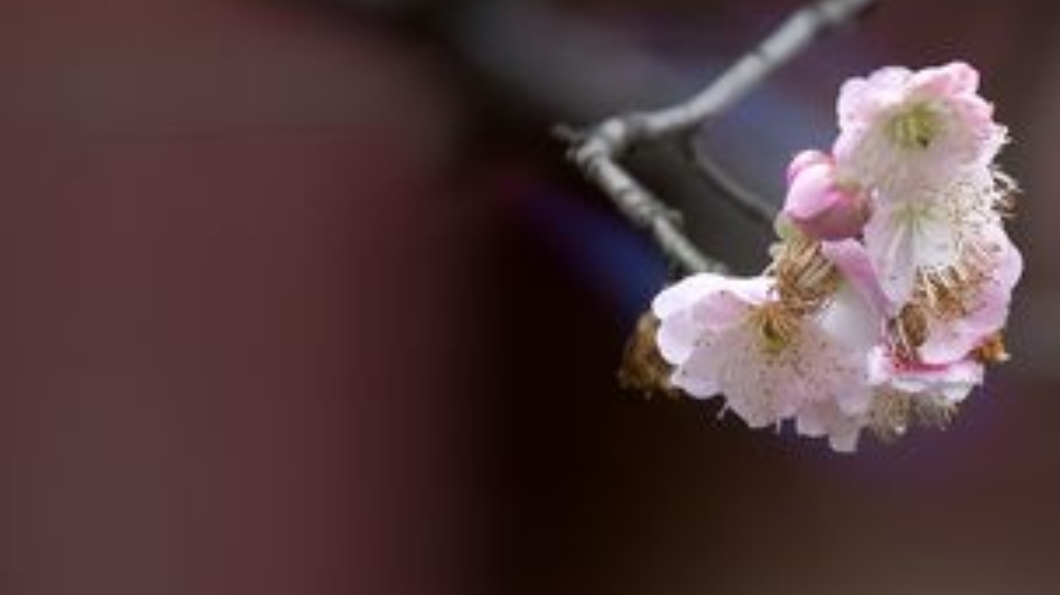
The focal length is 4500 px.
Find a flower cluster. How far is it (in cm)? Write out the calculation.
Position in the image: (865, 271)
Endpoints: (746, 421), (991, 110)
Apparent size = √((991 − 746)² + (421 − 110)²) = 396 px
Real size ≈ 4.8 cm
Depth = focal length × real size / apparent size = 4500 × 4.8 / 396 = 54.5 cm
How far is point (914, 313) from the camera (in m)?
0.545
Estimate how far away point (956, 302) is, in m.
0.545
